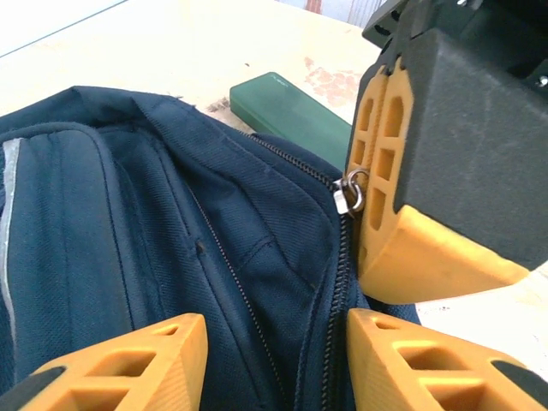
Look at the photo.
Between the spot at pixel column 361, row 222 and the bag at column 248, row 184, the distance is fifty-eight millimetres.
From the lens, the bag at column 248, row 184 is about one hundred thirty-eight millimetres away.
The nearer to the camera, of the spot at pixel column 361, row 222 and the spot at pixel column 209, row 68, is the spot at pixel column 361, row 222.
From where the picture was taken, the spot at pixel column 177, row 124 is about one hundred fifty-six millimetres away.
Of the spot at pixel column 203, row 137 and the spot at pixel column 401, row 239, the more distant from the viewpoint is the spot at pixel column 203, row 137.
